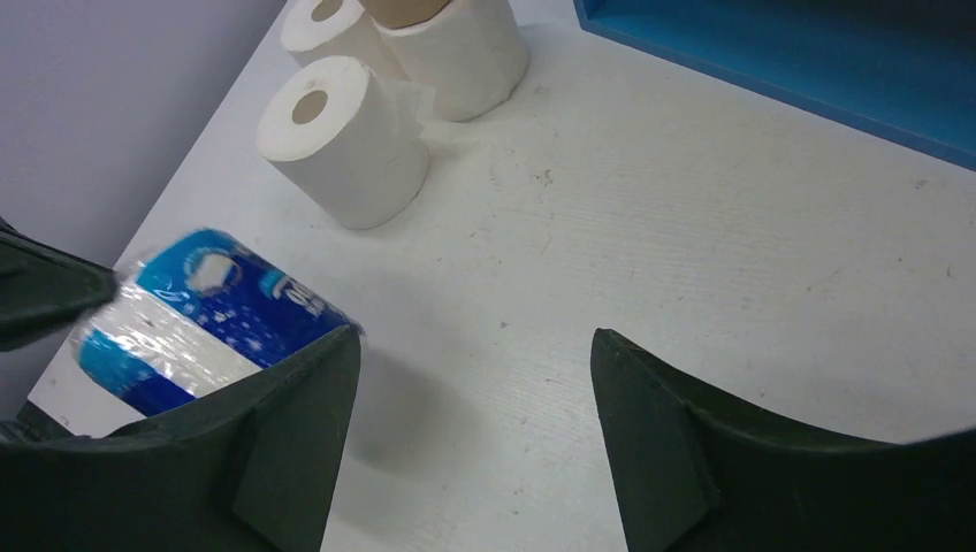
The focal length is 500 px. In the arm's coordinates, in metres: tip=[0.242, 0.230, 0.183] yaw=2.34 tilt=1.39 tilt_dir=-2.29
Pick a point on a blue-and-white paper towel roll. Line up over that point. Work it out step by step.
Blue-and-white paper towel roll: at (208, 316)
Where the gripper would land: (601, 440)
Offset right in the image ~ -0.157 m
Offset up in the image ~ 0.045 m
Image right, in the arm's axes = (cos(yaw), sin(yaw)) = (cos(2.34), sin(2.34)) = (-0.696, 0.718)
Image up, in the arm's axes = (-sin(yaw), cos(yaw)) = (-0.718, -0.696)
Move = offset right * image right + offset up * image up = -0.157 * (-0.696, 0.718) + 0.045 * (-0.718, -0.696) = (0.077, -0.144) m
Goal = tip + move = (0.242, 0.230) + (0.077, -0.144) = (0.319, 0.086) m
Length of the move = sqrt(0.077**2 + (-0.144)**2) = 0.163 m
Lined up already (within 0.02 m)? 0.163 >= 0.02, so no
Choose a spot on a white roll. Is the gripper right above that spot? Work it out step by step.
White roll: at (462, 52)
Where the gripper would land: (601, 440)
Offset right in the image ~ -0.065 m
Offset up in the image ~ 0.301 m
Image right, in the arm's axes = (cos(yaw), sin(yaw)) = (cos(2.34), sin(2.34)) = (-0.696, 0.718)
Image up, in the arm's axes = (-sin(yaw), cos(yaw)) = (-0.718, -0.696)
Move = offset right * image right + offset up * image up = -0.065 * (-0.696, 0.718) + 0.301 * (-0.718, -0.696) = (-0.171, -0.256) m
Goal = tip + move = (0.242, 0.230) + (-0.171, -0.256) = (0.071, -0.026) m
Length of the move = sqrt((-0.171)**2 + (-0.256)**2) = 0.308 m
Lined up (within 0.02 m)? 0.308 >= 0.02, so no
